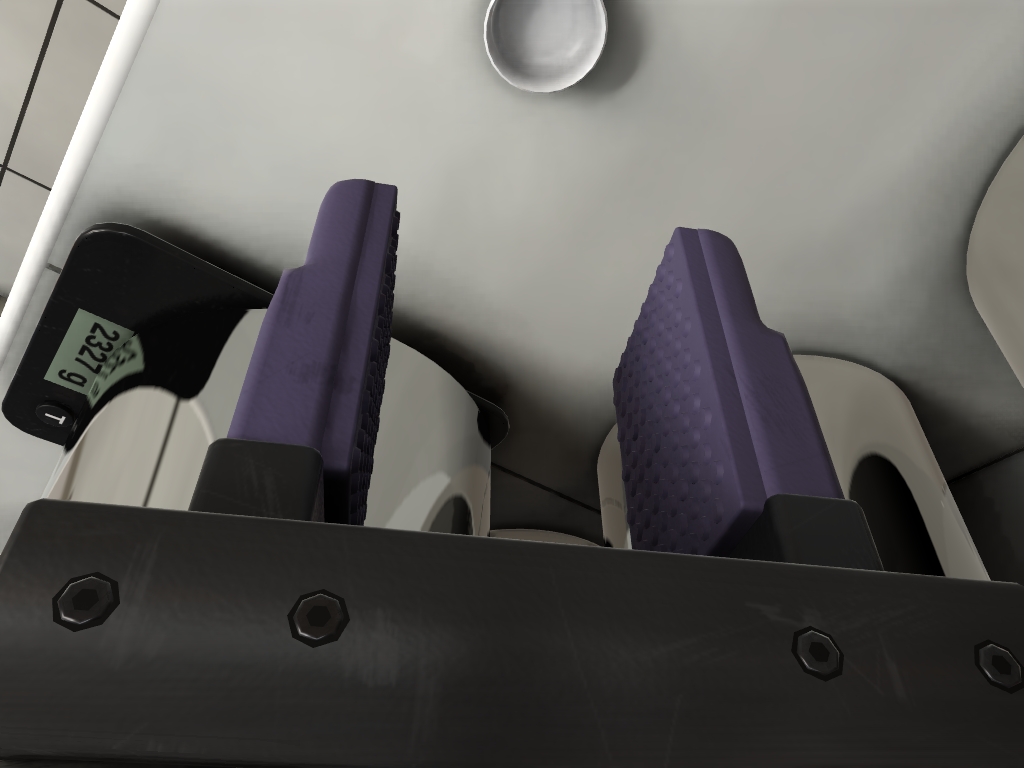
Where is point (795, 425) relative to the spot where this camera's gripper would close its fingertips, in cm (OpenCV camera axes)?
(3.4, 2.1, -3.7)

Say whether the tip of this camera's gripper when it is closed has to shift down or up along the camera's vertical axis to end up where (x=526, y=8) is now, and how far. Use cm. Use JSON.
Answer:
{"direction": "up", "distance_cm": 10.9}

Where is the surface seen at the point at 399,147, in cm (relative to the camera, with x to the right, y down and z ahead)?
(-4.4, -9.2, 29.4)

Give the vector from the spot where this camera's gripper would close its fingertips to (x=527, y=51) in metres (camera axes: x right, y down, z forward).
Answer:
(0.004, -0.099, 0.129)

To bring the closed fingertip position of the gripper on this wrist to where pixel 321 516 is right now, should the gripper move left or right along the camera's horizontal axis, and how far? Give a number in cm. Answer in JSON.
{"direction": "left", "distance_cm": 2.2}

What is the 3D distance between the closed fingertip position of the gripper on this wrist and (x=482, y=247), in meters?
0.21

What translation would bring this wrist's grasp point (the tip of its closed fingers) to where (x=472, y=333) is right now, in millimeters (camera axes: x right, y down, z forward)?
(-21, -9, 241)

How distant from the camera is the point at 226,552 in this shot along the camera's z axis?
2.50 inches

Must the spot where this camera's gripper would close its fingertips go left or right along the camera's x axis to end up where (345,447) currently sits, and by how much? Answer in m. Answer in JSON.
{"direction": "left", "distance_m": 0.019}

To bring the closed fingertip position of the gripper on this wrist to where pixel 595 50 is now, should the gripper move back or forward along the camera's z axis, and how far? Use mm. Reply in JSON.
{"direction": "forward", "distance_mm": 120}

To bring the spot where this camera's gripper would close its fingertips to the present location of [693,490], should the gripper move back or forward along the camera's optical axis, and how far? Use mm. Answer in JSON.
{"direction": "back", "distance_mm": 31}

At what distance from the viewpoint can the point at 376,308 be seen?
0.314 feet

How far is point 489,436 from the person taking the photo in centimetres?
39.5

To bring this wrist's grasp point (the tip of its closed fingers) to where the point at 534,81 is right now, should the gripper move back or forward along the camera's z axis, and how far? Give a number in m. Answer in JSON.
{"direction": "forward", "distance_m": 0.128}

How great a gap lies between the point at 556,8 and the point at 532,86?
1.00 inches

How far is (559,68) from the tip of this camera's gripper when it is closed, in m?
0.16

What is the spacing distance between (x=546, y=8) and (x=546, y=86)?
0.079 feet

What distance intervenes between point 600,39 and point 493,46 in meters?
0.04

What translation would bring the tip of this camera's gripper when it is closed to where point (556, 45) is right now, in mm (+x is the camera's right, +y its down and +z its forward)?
(14, -100, 128)

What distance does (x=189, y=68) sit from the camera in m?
0.27
